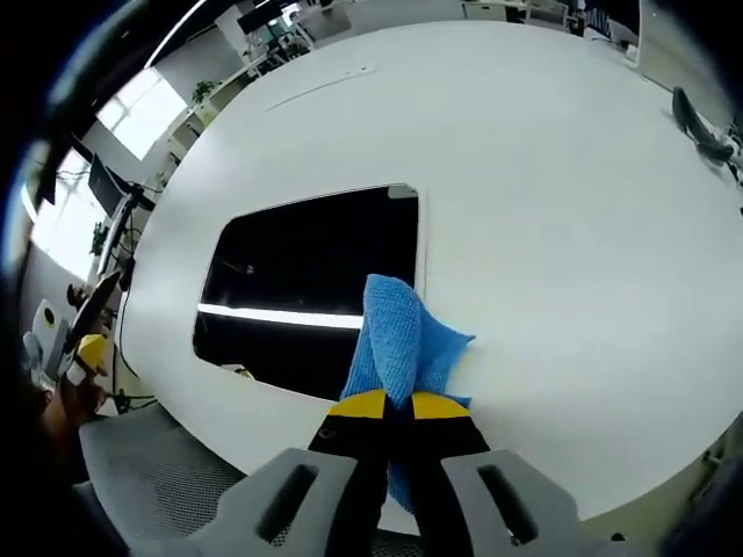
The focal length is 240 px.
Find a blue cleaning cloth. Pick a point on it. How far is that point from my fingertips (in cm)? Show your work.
Where the fingertips would meet: at (406, 382), depth: about 12.8 cm
Blue cleaning cloth: at (406, 353), depth: about 10.8 cm
Forward = object depth - fingertip depth = 10.8 - 12.8 = -2.0 cm
Right of the fingertips: about -0.2 cm
Down from the fingertips: about -2.3 cm
Total distance = sqrt(forward^2 + right^2 + down^2) = sqrt((-2.0)^2 + (-0.2)^2 + (-2.3)^2) = 3.1 cm
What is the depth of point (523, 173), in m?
0.163
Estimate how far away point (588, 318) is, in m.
0.115
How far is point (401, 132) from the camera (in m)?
0.218
